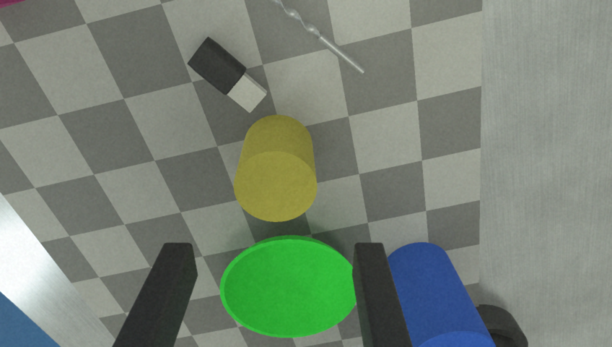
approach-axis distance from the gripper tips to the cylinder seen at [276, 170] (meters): 0.066
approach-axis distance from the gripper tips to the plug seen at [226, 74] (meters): 0.102
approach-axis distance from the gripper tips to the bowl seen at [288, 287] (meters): 0.114
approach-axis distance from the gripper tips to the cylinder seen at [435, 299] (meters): 0.066
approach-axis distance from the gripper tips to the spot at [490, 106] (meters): 0.122
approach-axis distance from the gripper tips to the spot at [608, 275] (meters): 0.128
